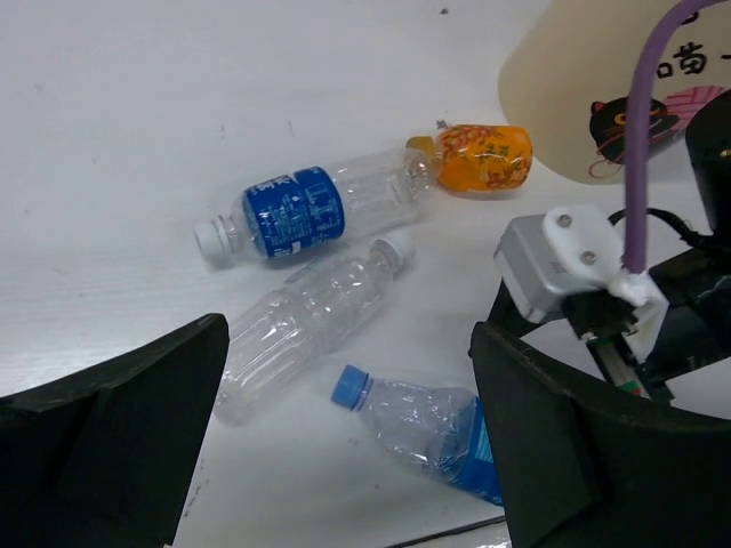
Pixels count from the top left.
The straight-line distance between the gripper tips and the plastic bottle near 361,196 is 30.0cm.
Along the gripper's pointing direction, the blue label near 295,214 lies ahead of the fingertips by 17.7cm.
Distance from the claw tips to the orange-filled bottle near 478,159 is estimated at 32.2cm.
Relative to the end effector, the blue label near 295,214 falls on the left.
